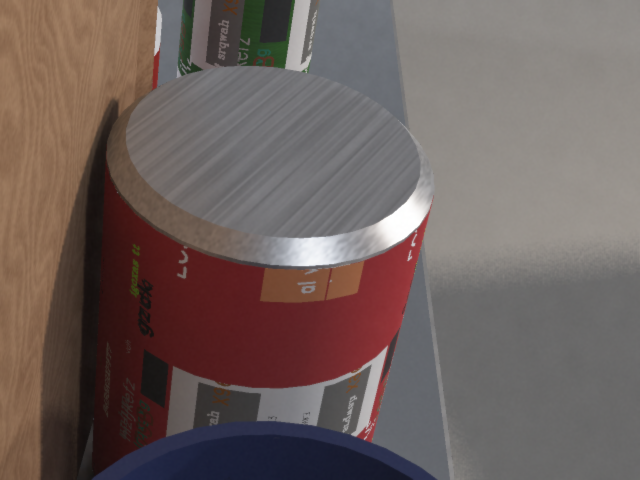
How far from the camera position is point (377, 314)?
0.899 feet

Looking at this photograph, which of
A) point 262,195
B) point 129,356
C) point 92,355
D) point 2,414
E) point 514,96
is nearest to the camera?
point 2,414

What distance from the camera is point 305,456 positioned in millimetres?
207

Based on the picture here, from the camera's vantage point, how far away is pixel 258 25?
0.442 metres

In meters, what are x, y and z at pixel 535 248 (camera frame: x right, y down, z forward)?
(0.323, 0.013, 1.860)

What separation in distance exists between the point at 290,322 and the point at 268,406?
0.084 ft

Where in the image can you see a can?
(253,256)

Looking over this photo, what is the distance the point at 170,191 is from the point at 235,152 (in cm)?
2.1

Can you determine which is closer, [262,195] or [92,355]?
[262,195]

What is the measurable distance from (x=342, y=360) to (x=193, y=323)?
3.5 centimetres

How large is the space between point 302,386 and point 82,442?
88mm

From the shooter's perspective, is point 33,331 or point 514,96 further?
point 514,96

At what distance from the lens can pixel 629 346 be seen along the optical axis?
1717mm

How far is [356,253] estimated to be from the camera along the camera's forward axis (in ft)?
0.840

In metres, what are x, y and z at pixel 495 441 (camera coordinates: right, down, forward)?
(0.218, 0.250, 1.540)

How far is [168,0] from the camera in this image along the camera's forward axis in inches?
21.50

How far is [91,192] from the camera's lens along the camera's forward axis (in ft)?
0.923

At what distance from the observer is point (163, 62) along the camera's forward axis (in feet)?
1.658
